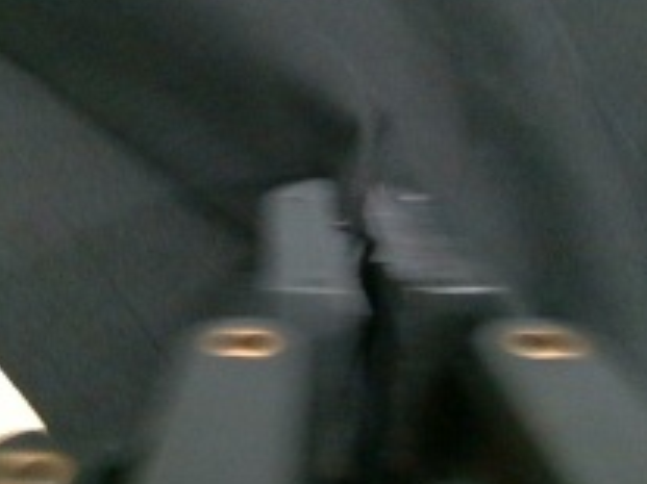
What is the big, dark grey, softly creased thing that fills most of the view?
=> It is a piece of dark grey fabric, probably a garment.
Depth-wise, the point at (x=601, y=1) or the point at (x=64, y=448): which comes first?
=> the point at (x=64, y=448)
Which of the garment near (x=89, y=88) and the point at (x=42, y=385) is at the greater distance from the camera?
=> the garment near (x=89, y=88)
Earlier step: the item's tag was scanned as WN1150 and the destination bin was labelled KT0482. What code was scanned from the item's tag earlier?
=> The item's tag was scanned as WN1150.
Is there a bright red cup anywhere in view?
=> No, there is no red cup in view.
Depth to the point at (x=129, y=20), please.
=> about 126 mm
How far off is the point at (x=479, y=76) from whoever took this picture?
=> about 155 mm
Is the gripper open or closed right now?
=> Nearly closed
